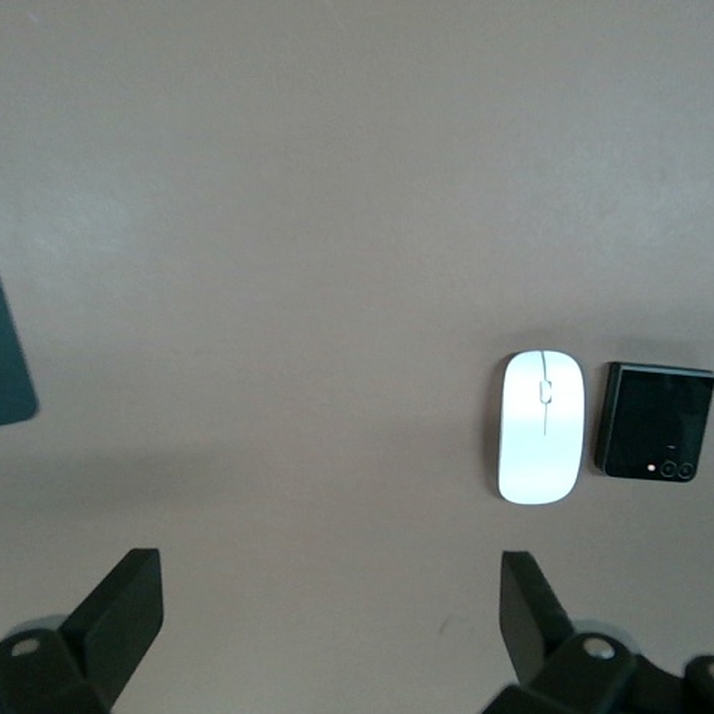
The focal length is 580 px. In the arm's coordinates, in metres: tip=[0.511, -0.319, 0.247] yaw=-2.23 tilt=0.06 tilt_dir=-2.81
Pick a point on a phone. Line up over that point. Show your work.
Phone: at (652, 424)
Going straight down, the gripper lands at: (333, 408)
Offset right in the picture ≈ 0.230 m
Offset up in the picture ≈ -0.018 m
Picture right, in the arm's axes = (cos(yaw), sin(yaw)) = (cos(-2.23), sin(-2.23)) = (-0.612, -0.790)
Picture up, in the arm's axes = (-sin(yaw), cos(yaw)) = (0.790, -0.612)
Move = offset right * picture right + offset up * picture up = 0.230 * (-0.612, -0.790) + (-0.018) * (0.790, -0.612) = (-0.155, -0.171) m
New position = tip + move = (0.511, -0.319) + (-0.155, -0.171) = (0.356, -0.490) m
Distance to move = sqrt((-0.155)^2 + (-0.171)^2) = 0.231 m
Lined up already (within 0.02 m)? 0.231 >= 0.02, so no
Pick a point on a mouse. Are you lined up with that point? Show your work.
Mouse: at (541, 427)
Going straight down, the gripper lands at: (333, 408)
Offset right in the picture ≈ 0.144 m
Offset up in the picture ≈ -0.014 m
Picture right, in the arm's axes = (cos(yaw), sin(yaw)) = (cos(-2.23), sin(-2.23)) = (-0.612, -0.790)
Picture up, in the arm's axes = (-sin(yaw), cos(yaw)) = (0.790, -0.612)
Move = offset right * picture right + offset up * picture up = 0.144 * (-0.612, -0.790) + (-0.014) * (0.790, -0.612) = (-0.099, -0.105) m
New position = tip + move = (0.511, -0.319) + (-0.099, -0.105) = (0.412, -0.424) m
Distance to move = sqrt((-0.099)^2 + (-0.105)^2) = 0.144 m
Lined up (within 0.02 m)? 0.144 >= 0.02, so no
